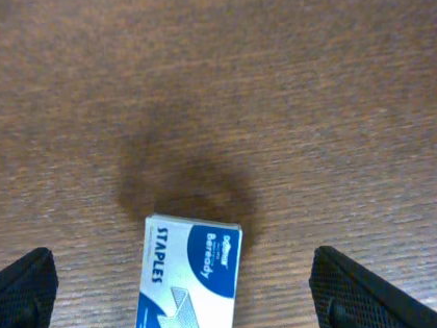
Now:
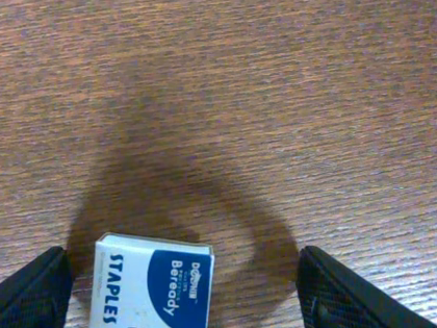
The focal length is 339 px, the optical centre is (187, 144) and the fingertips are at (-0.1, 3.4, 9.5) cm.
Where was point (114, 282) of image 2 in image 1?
[161, 250]
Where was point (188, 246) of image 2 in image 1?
[221, 223]
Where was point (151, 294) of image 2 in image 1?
[190, 261]
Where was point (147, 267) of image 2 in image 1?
[187, 238]
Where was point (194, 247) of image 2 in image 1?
[225, 224]
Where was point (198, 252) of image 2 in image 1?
[229, 227]
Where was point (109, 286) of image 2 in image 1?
[157, 253]
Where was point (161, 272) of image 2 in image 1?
[198, 242]
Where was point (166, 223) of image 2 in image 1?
[203, 205]
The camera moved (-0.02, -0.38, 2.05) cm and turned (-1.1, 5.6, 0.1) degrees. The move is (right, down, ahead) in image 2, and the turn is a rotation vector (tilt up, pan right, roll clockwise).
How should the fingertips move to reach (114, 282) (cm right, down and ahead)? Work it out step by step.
In image 1: (161, 250)
Lens distortion: small
Without the rotation = (161, 250) rotated by (1.1, -5.6, -0.1) degrees = (128, 244)
Shift in y = 244 − 282 = -38 px
Pixels from centre = 244 − 144 = 100 px
Depth = (focal length × move down − pixels from centre × move ahead) / shift = (339 × (-0.38) − 100 × 2.05) / (-38) = (-128.82 − 205) / (-38) = -333.82 / (-38) = 8.8 cm
Right of the camera = (x − centre x) × depth / focal length = (114 − 187) × 8.8 / 339 = -1.9 cm
Down from the camera = (y − centre y) × depth / focal length = (282 − 144) × 8.8 / 339 = 3.6 cm
Offset = (right, down, depth) − fingertips = (-1.9, 3.6, 8.8) − (-0.1, 3.4, 9.5) = (-1.8, 0.2, -0.7) cm
Would the fingertips close on that exact spot? yes
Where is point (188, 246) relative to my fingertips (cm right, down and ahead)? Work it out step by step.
In image 1: (221, 223)
Lens distortion: small
Without the rotation = (221, 223) rotated by (1.1, -5.6, -0.1) degrees = (188, 216)
Shift in y = 216 − 246 = -30 px
Pixels from centre = 216 − 144 = 72 px
Depth = (focal length × move down − pixels from centre × move ahead) / shift = (339 × (-0.38) − 72 × 2.05) / (-30) = (-128.82 − 147.6) / (-30) = -276.42 / (-30) = 9.2 cm
Right of the camera = (x − centre x) × depth / focal length = (188 − 187) × 9.2 / 339 = 0.0 cm
Down from the camera = (y − centre y) × depth / focal length = (246 − 144) × 9.2 / 339 = 2.8 cm
Offset = (right, down, depth) − fingertips = (0.0, 2.8, 9.2) − (-0.1, 3.4, 9.5) = (0.1, -0.6, -0.3) cm
Would the fingertips close on that exact spot? yes
